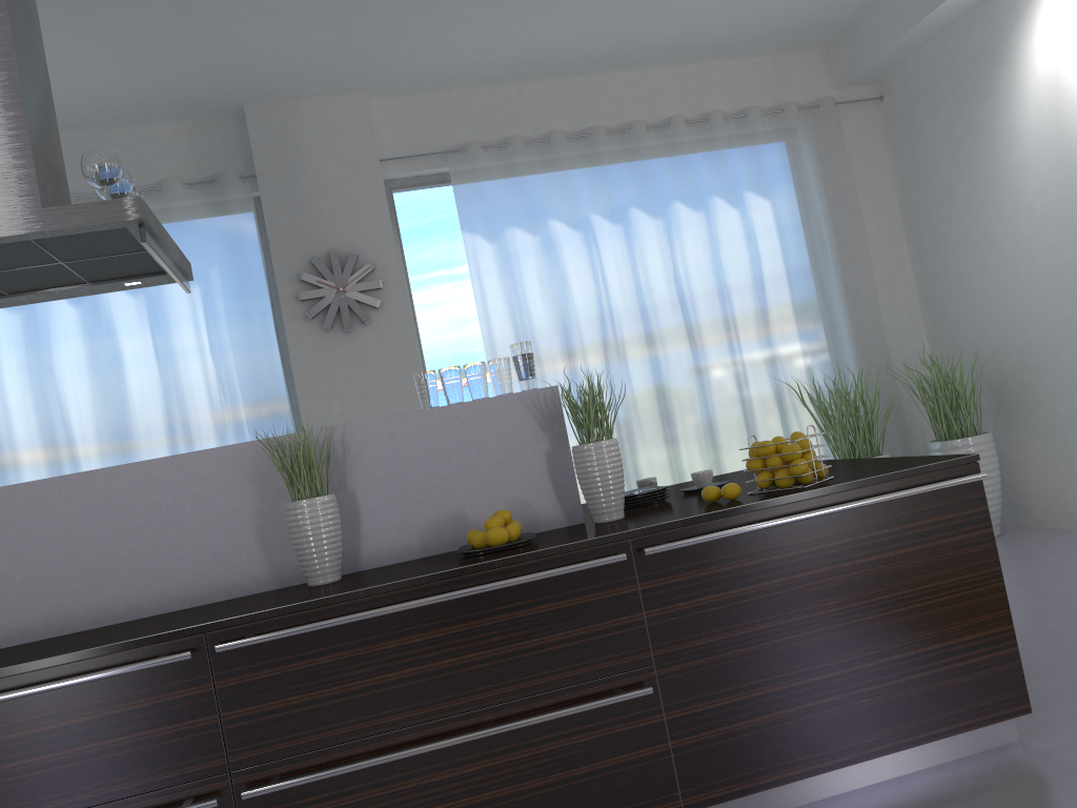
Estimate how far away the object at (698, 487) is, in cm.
331.1
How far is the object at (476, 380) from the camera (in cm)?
298.4
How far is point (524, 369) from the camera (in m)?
2.982
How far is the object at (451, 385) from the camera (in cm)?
296.8
